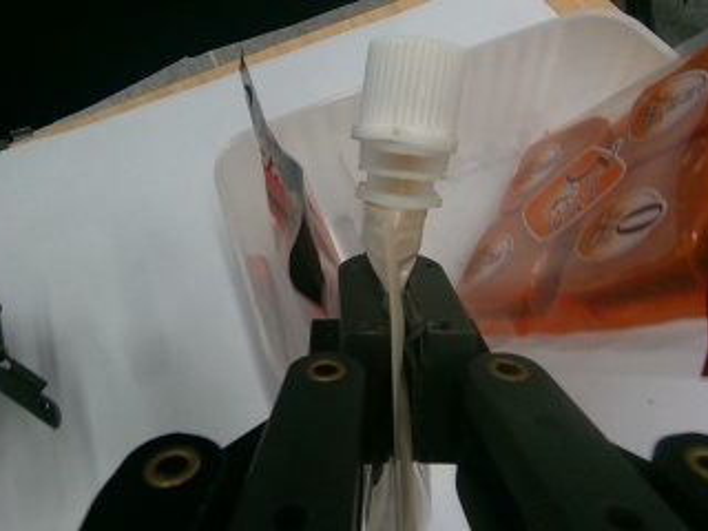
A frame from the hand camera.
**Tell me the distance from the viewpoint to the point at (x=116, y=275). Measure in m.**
~0.325 m.

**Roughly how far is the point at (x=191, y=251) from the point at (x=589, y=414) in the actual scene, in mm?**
~261 mm.

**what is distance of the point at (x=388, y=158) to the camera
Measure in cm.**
~9.4 cm.

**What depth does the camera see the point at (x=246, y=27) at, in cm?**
~117.1 cm.

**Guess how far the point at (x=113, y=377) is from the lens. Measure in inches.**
~11.5 in.

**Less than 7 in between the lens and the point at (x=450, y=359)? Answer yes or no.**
Yes.

